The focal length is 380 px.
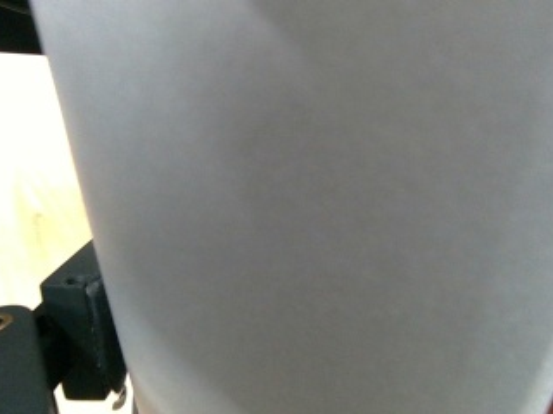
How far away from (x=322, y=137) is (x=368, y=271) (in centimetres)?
1.8

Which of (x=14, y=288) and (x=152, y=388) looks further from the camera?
(x=14, y=288)

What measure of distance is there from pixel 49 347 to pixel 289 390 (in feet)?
0.142

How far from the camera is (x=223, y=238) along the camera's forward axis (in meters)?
0.047

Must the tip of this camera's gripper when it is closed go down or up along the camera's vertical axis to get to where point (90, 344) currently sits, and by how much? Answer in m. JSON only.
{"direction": "down", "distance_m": 0.020}

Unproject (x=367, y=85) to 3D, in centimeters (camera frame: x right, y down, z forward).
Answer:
(0.9, -1.2, 3.7)

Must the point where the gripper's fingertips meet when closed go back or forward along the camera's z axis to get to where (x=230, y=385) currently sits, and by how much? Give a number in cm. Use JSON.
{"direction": "back", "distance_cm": 5.5}

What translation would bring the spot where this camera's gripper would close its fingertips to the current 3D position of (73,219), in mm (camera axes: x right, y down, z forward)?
(-147, 2, 141)

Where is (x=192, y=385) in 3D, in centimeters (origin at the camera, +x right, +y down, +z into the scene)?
(-1.3, 2.9, 6.0)

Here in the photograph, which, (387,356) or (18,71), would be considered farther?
(18,71)

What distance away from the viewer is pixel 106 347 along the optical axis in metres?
0.073

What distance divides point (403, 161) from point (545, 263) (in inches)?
0.93

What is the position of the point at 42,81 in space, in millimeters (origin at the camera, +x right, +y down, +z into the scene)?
(-235, -126, 380)

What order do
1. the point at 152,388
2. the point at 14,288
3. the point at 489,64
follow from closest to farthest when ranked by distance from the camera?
the point at 489,64, the point at 152,388, the point at 14,288

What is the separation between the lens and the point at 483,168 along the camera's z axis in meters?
0.039

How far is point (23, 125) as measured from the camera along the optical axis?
0.316 metres

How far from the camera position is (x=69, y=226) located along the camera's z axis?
9.76 inches

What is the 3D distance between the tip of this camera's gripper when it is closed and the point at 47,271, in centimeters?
18.0

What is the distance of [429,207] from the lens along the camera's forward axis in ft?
0.137

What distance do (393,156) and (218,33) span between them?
2.2cm

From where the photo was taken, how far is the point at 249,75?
0.038m

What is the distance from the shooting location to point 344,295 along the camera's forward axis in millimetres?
48

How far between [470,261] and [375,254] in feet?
0.037

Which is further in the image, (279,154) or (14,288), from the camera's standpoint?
(14,288)

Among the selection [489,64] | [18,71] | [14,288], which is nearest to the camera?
[489,64]

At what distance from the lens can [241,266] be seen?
0.048 m

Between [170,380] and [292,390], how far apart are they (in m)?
0.021
